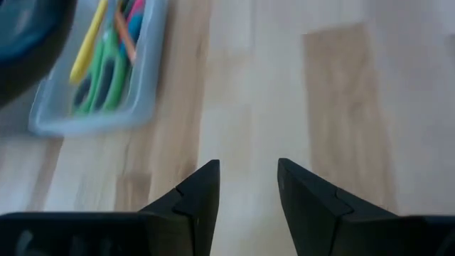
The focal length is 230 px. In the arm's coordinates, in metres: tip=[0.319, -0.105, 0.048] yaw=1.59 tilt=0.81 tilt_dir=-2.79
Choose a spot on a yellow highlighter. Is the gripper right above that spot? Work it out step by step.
Yellow highlighter: at (82, 61)
Where the gripper would land: (271, 189)
Gap right in the image: about -0.200 m
Gap up in the image: about 0.149 m
Image right, in the arm's axes = (cos(yaw), sin(yaw)) = (cos(1.59), sin(1.59)) = (-0.019, 1.000)
Image up, in the arm's axes = (-sin(yaw), cos(yaw)) = (-1.000, -0.019)
Move = gap right * image right + gap up * image up = -0.200 * (-0.019, 1.000) + 0.149 * (-1.000, -0.019) = (-0.145, -0.203) m
Goal = tip + move = (0.319, -0.105) + (-0.145, -0.203) = (0.174, -0.308) m
Length of the move = sqrt((-0.145)^2 + (-0.203)^2) = 0.249 m
Lined up (within 0.02 m)? 0.249 >= 0.02, so no
